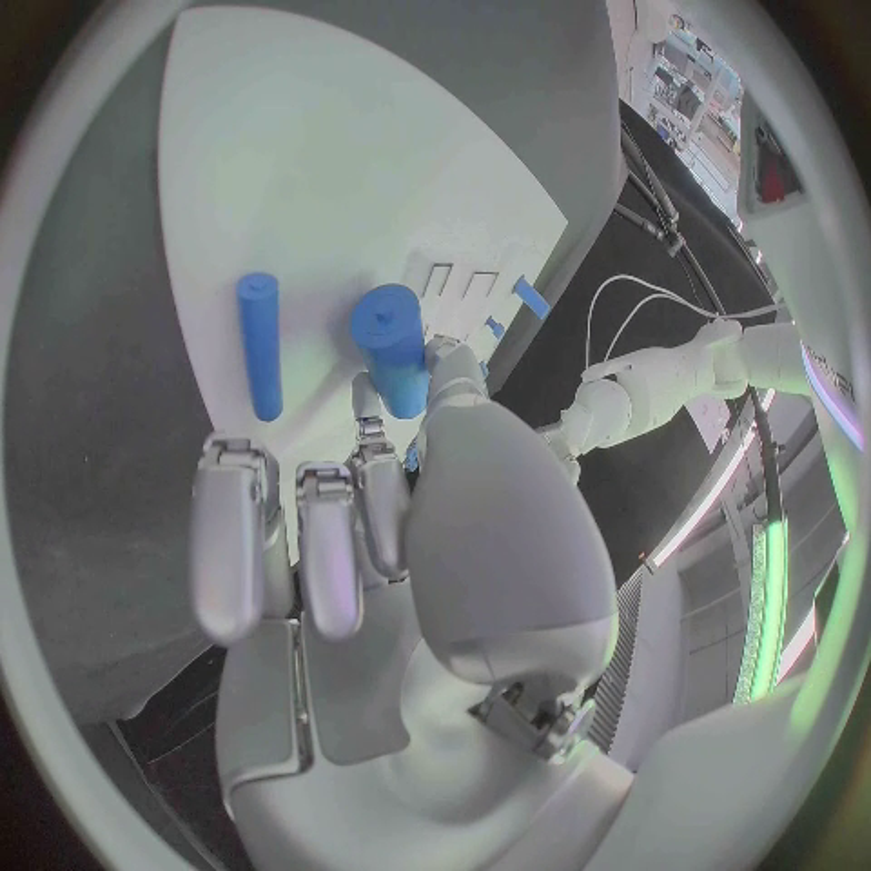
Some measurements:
So how long's the blue cylinder @ (258, 291)? Give it in mm.
Answer: 48 mm.
distance camera the blue cylinder @ (258, 291)
Give it in mm.
Answer: 61 mm.
